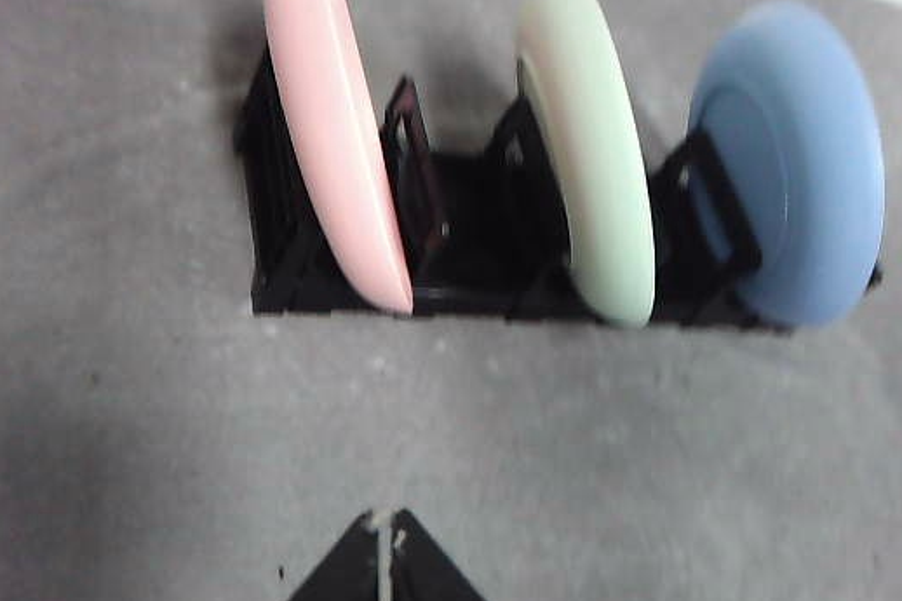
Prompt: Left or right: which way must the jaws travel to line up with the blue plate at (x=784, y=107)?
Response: right

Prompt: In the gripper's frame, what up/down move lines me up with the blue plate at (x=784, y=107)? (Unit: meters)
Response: 0.044m up

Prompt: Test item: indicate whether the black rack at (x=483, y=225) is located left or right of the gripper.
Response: right

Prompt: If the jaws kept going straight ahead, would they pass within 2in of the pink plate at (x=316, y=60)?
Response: no

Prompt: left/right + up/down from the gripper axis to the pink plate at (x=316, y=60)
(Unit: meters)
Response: 0.028m left, then 0.068m up

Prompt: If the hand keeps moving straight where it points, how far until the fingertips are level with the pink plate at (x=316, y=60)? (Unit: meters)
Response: approximately 0.215m

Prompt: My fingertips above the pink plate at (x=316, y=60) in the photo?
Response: no

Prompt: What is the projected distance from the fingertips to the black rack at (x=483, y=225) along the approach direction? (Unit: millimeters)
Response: approximately 385mm

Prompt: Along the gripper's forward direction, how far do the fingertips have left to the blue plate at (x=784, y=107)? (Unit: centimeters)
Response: approximately 32.6cm

